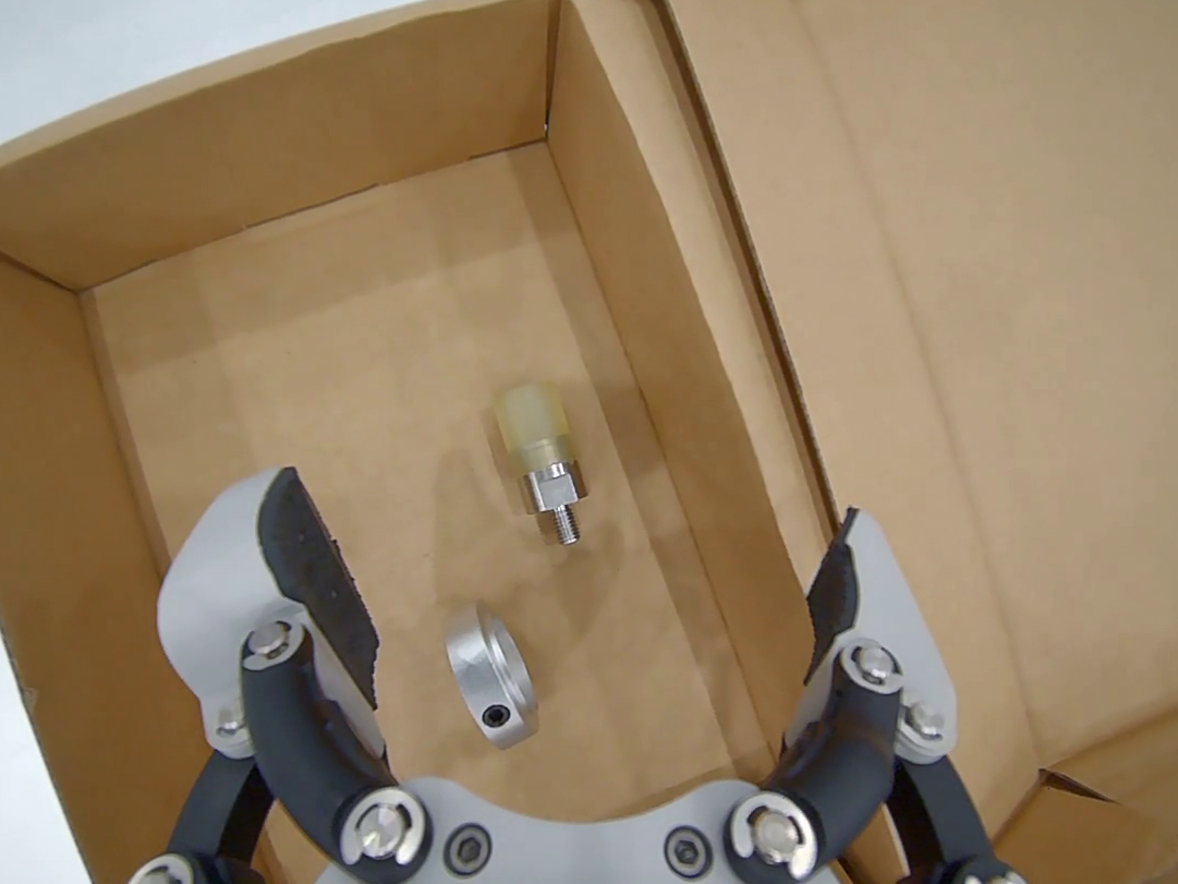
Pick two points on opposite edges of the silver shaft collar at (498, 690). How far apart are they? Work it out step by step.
True span ~ 4.5 cm
Opposite edges: (462, 611), (521, 740)
Span in pixels = sqrt((521 - 462)**2 + (740 - 611)**2) = 142 px
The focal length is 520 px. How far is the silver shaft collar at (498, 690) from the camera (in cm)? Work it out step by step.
Distance from the camera = focal length * true span / span in pixels = 520 * 4.5 / 142 = 16.5 cm
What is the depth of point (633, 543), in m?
0.210
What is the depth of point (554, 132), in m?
0.202
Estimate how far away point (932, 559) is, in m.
0.159
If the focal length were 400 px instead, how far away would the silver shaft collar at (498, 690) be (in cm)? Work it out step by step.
Distance from the camera = focal length * true span / span in pixels = 400 * 4.5 / 142 = 12.7 cm
